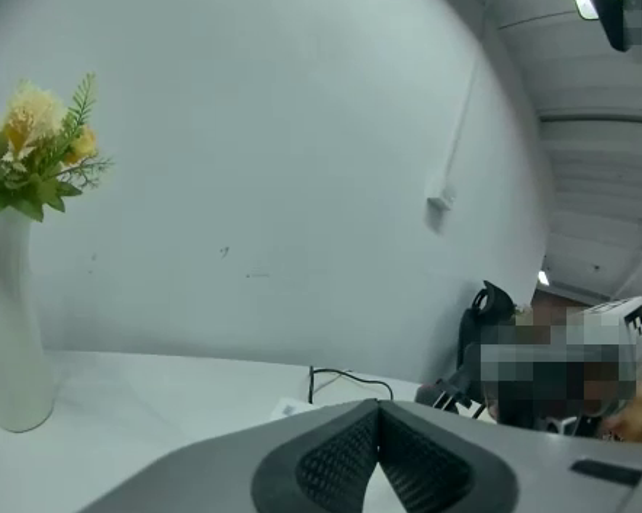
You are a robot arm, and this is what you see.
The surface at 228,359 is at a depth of 429 mm.
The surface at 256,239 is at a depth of 460 mm.
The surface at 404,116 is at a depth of 565 mm.
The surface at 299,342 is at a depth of 521 mm.
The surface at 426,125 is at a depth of 604 mm.
